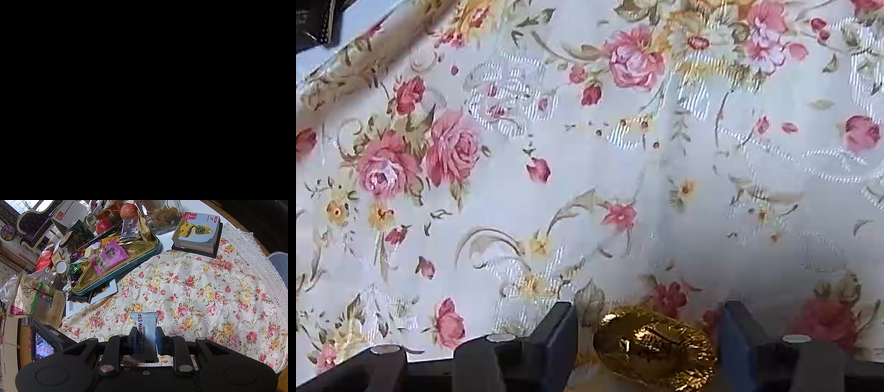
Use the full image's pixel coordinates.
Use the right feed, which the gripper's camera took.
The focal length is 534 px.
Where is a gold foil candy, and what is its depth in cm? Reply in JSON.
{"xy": [654, 358], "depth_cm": 16.4}
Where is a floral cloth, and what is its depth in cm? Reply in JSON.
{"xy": [715, 96], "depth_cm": 18.2}
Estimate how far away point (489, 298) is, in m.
0.179
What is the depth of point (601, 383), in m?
0.170
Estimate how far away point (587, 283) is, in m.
0.176
